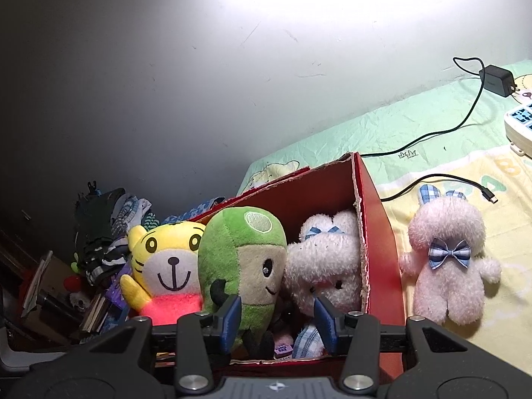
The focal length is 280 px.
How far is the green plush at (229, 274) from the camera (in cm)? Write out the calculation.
Physical size ~ 6.6 cm
Edge pixels: (198, 268), (280, 286)
Size in pixels = sqrt((280 - 198)**2 + (286 - 268)**2) = 84 px
Depth = focal length * physical size / size in pixels = 280 * 6.6 / 84 = 22.0 cm
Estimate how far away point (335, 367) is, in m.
0.146
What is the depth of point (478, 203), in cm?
27.2
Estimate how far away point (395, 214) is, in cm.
34.0
